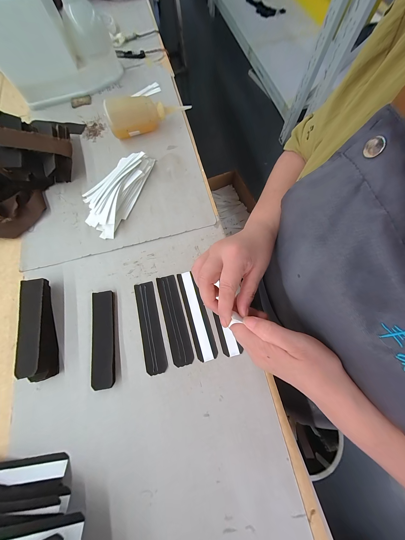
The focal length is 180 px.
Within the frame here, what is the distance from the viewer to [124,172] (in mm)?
349

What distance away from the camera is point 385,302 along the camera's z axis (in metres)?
0.147

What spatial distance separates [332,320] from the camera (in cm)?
17.1

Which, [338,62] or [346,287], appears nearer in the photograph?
[346,287]

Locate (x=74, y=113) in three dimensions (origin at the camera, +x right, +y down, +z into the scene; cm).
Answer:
(-31.4, -38.5, 44.4)

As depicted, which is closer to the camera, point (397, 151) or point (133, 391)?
point (397, 151)

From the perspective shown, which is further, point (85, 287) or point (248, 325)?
point (85, 287)

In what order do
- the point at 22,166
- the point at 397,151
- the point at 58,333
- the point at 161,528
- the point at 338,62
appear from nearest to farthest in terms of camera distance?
the point at 397,151 → the point at 161,528 → the point at 58,333 → the point at 22,166 → the point at 338,62

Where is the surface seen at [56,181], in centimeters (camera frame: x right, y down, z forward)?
(-30.1, -18.4, 37.4)

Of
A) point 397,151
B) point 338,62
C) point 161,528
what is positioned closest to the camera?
point 397,151

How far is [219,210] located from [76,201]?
0.747 metres

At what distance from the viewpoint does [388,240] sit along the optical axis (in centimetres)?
14.9

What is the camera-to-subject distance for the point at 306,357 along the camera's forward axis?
167mm

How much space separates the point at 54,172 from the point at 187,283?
0.340 metres

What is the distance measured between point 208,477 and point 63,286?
35.4cm

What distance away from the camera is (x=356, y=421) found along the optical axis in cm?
16.7

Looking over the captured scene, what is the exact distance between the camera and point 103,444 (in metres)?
0.246

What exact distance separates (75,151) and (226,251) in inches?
17.14

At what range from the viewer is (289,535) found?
213 millimetres

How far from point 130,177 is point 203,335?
322 mm

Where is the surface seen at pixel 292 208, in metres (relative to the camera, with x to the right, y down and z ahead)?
(0.106, -0.073, 0.213)

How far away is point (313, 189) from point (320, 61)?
1.423 metres

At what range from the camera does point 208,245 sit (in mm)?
324
